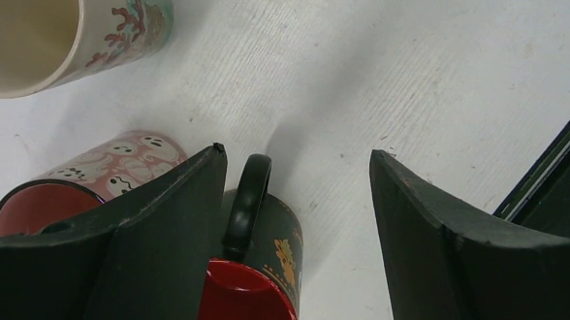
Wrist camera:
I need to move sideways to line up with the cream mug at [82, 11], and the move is 10.2 centimetres left.
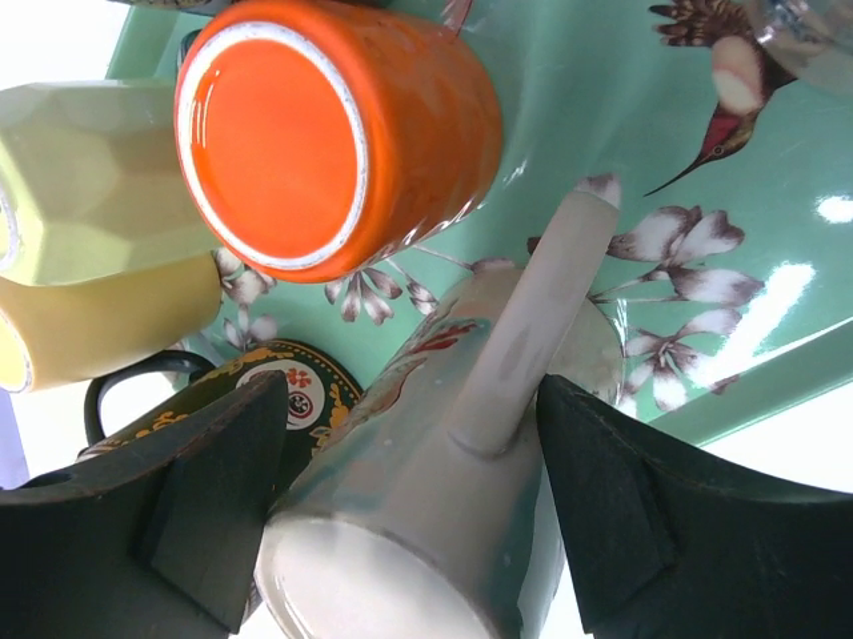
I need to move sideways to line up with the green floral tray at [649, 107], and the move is 8.1 centimetres right.
